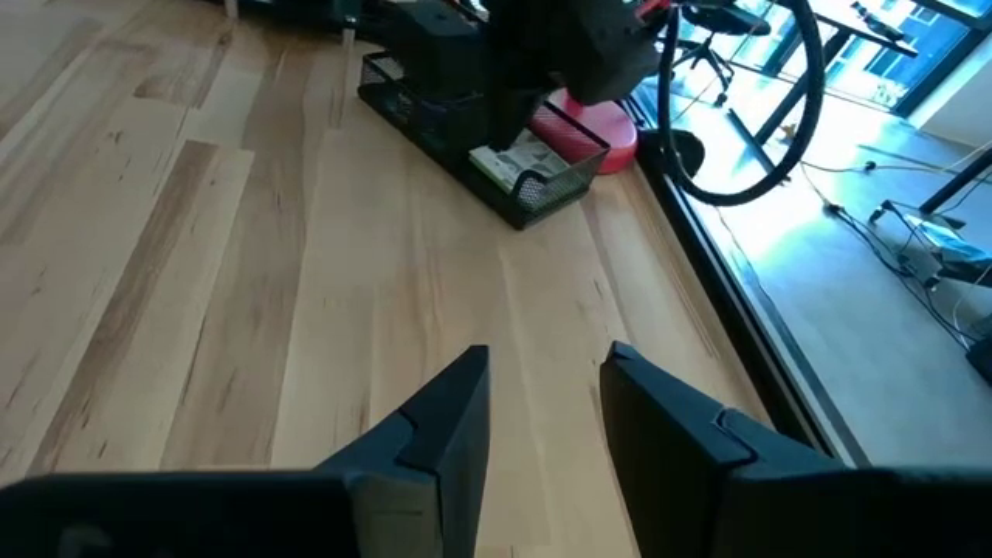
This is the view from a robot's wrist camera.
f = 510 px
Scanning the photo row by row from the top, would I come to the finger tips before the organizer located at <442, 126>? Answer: No.
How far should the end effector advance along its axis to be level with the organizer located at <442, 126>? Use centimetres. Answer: Approx. 32.0 centimetres.
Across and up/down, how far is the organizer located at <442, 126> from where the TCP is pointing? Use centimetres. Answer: Left: 6.2 centimetres and up: 3.0 centimetres.
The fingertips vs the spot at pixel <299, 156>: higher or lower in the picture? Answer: Lower.
